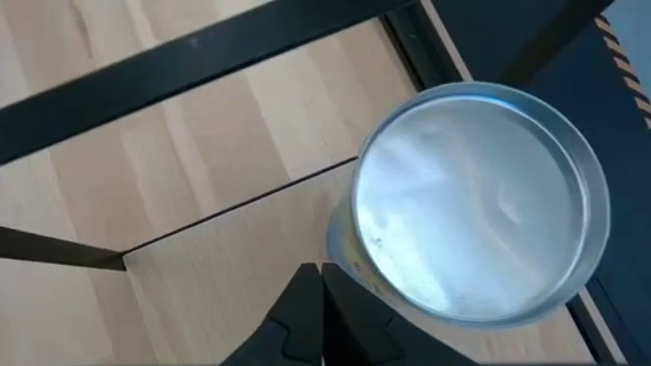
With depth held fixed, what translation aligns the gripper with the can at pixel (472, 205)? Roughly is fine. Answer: Right: 5 cm / up: 2 cm.
